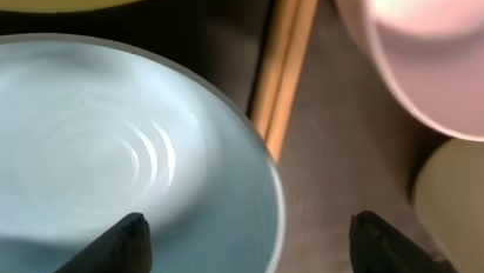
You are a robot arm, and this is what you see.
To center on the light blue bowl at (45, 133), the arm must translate left.
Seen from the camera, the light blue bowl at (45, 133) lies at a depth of 13.5cm.
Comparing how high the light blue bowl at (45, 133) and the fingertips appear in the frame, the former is higher.
